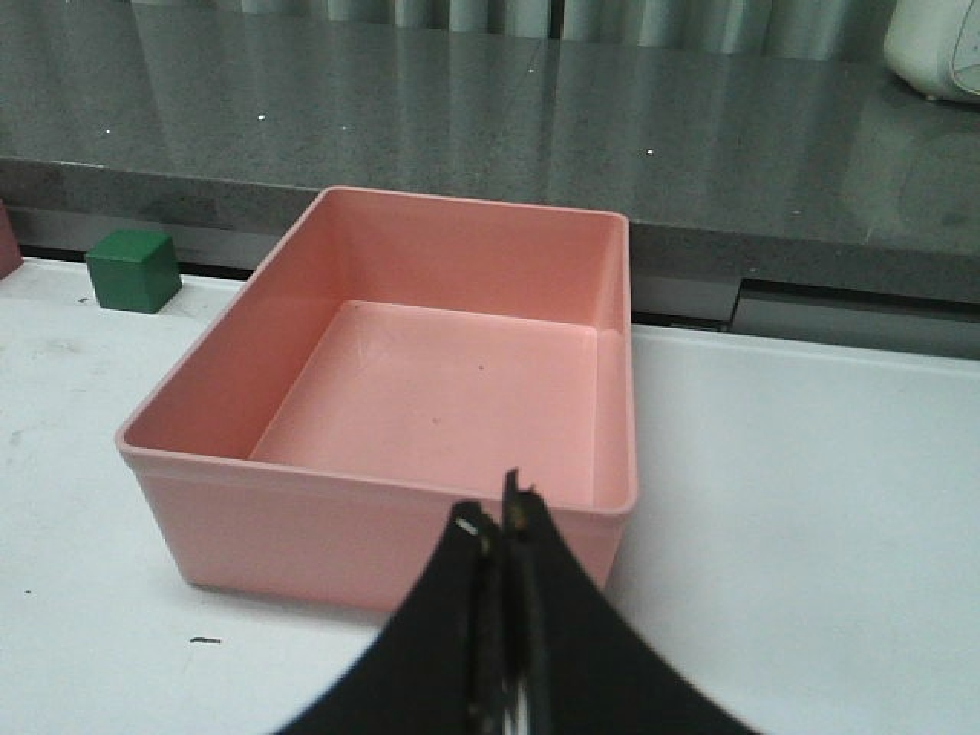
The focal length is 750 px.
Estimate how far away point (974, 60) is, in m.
0.860
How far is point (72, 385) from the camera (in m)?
0.539
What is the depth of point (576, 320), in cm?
62.6
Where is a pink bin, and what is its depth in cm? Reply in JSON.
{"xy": [423, 345], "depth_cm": 59.2}
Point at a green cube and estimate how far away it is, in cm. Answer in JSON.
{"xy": [133, 274], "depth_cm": 60.1}
